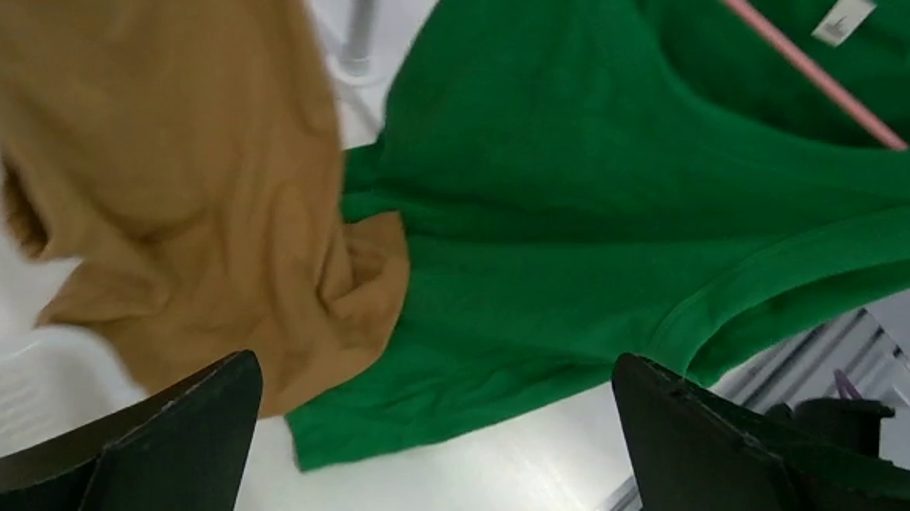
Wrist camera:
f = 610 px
Q: From the camera's point of view, which way should the gripper move to reach the small white label at pixel (853, 8), right or left?
A: right
Q: Without any mirroring error, which side of the gripper does the small white label at pixel (853, 8) show up on in the camera image, left or right?
A: right
